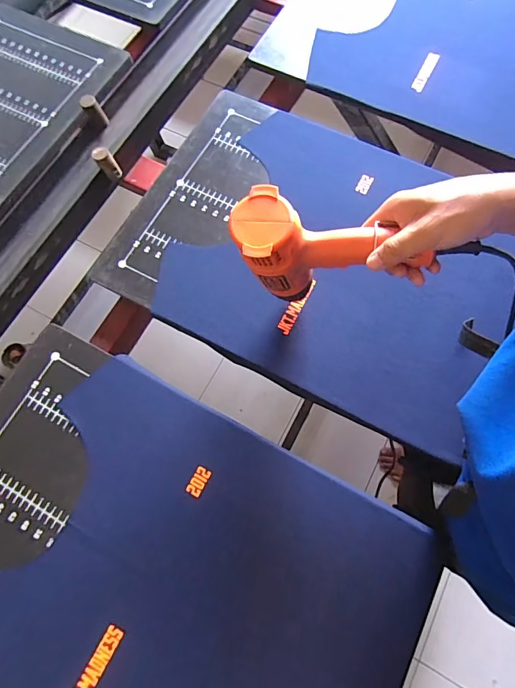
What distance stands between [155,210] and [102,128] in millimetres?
182

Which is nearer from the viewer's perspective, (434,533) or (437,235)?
(437,235)

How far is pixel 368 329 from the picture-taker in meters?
0.560

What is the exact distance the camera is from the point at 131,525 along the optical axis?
532 mm

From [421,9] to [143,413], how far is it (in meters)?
0.877

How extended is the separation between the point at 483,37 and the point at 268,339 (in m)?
0.709

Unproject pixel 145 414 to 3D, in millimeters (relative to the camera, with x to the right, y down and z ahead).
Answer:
(-141, 87, 557)

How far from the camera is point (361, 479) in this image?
4.390ft

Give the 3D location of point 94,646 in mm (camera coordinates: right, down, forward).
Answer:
(-177, 333, 512)

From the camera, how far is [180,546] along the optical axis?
534 millimetres

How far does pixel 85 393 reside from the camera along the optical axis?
1.921ft

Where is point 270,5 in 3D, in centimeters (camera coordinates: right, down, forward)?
(2.8, -70.1, 78.4)

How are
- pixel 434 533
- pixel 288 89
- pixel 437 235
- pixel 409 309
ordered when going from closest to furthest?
pixel 437 235 < pixel 434 533 < pixel 409 309 < pixel 288 89

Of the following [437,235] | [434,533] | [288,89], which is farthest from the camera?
[288,89]

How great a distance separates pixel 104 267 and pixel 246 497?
1.270ft

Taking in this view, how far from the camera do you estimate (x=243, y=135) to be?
0.662m

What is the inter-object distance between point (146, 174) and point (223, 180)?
145mm

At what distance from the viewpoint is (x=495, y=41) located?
0.680 m

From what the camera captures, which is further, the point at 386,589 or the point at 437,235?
the point at 386,589

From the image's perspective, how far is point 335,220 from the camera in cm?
63.3

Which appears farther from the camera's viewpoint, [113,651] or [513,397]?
[113,651]

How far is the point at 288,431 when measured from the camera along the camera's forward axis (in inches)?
55.24

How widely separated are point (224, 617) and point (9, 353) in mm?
1353
